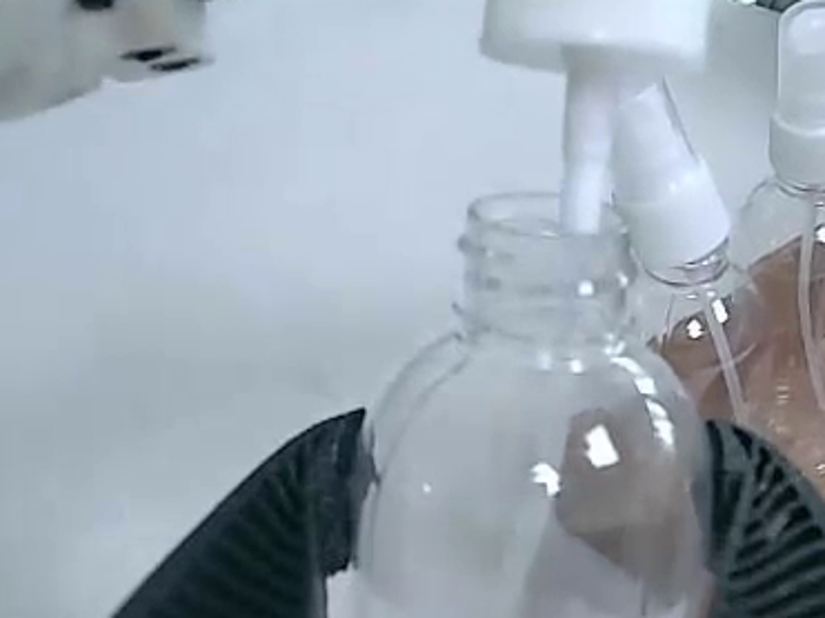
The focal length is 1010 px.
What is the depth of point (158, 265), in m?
0.45
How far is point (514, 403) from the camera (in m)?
0.11
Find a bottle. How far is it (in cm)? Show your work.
Location: (532, 541)
Edges: (366, 506), (708, 513)
Size in the image = √((708 − 366)² + (513 − 506)²) = 342 px
Actual size ≈ 3.9 cm
Depth = focal length × actual size ÷ size in the image = 1010 × 3.9 ÷ 342 = 11.5 cm
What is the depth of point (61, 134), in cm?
55.3
